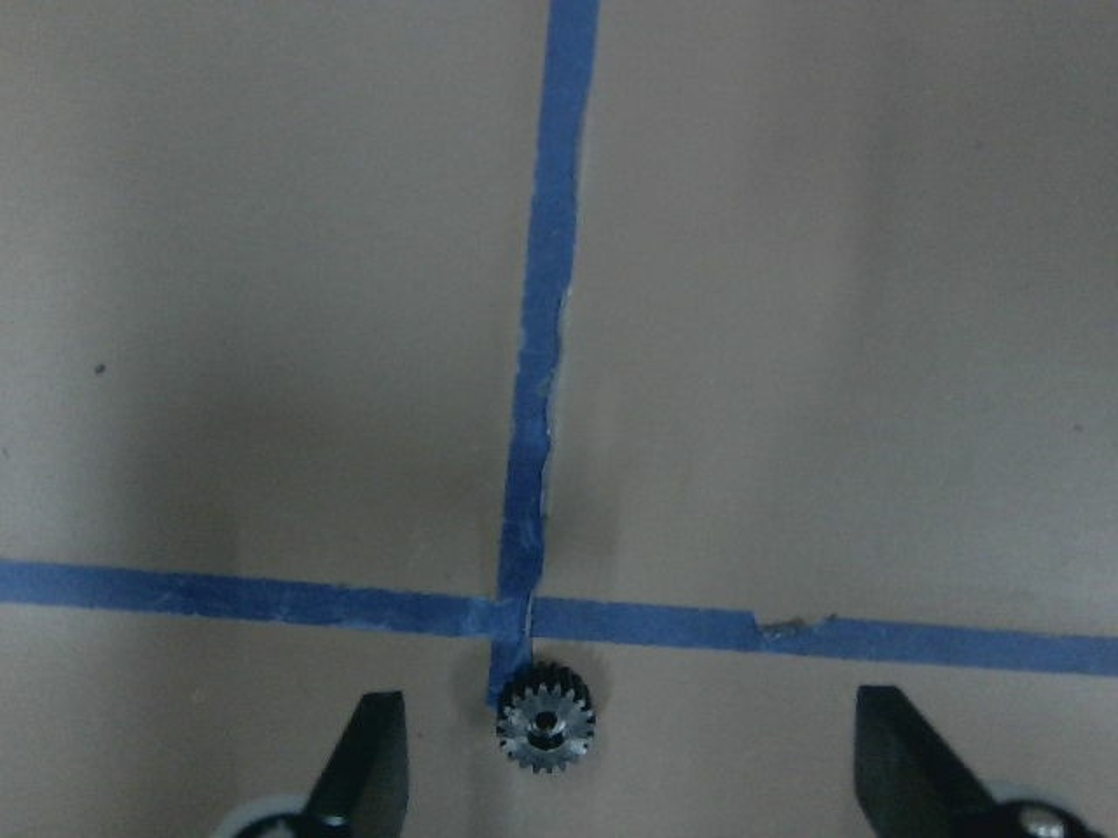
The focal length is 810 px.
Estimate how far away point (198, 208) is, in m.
0.168
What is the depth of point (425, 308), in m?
0.173
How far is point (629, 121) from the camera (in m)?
0.168
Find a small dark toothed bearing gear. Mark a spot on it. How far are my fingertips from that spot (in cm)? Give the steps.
Where the fingertips would meet: pixel (626, 712), depth ≈ 16.0 cm
Small dark toothed bearing gear: pixel (545, 711), depth ≈ 18.1 cm
Forward = object depth - fingertip depth = 18.1 - 16.0 = 2.1 cm
Right of the fingertips ≈ -1.6 cm
Down from the fingertips ≈ 0.7 cm
Distance = √(forward² + right² + down²) = √(2.1² + (-1.6)² + 0.7²) = 2.7 cm
